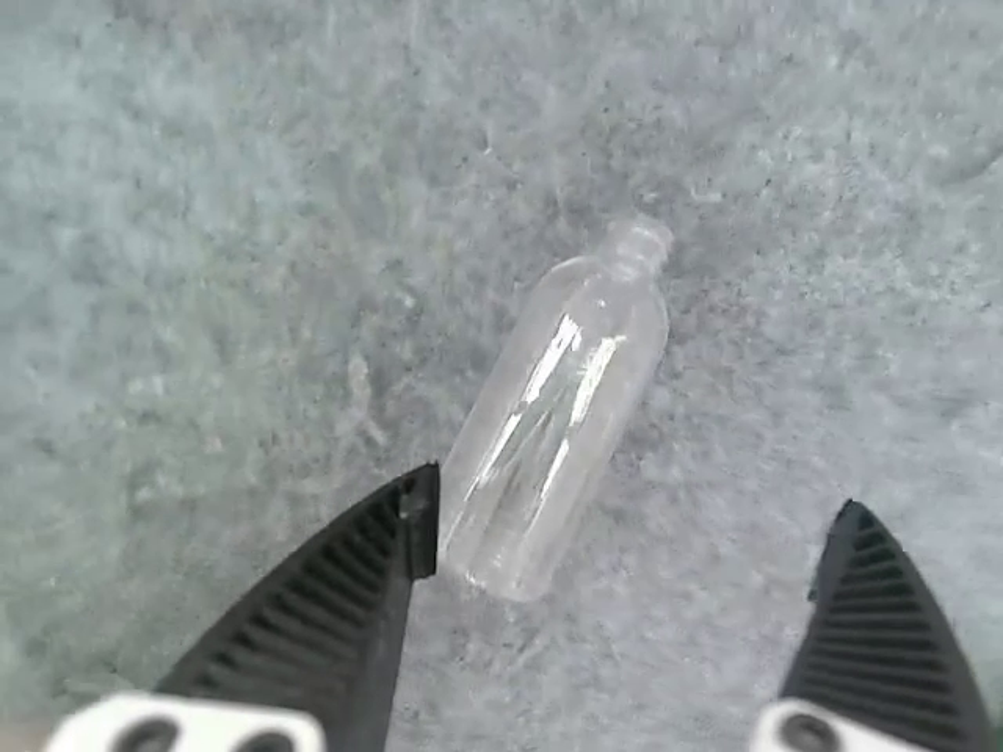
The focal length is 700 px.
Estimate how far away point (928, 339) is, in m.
0.274
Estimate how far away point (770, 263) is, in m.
0.250
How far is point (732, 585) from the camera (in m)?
0.260
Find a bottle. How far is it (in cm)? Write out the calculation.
Location: (541, 431)
Edges: (469, 579), (646, 217)
Apparent size = sqrt((646 - 469)**2 + (579 - 217)**2) = 403 px
True size ~ 13.2 cm
Distance from the camera = focal length * true size / apparent size = 700 * 13.2 / 403 = 22.9 cm
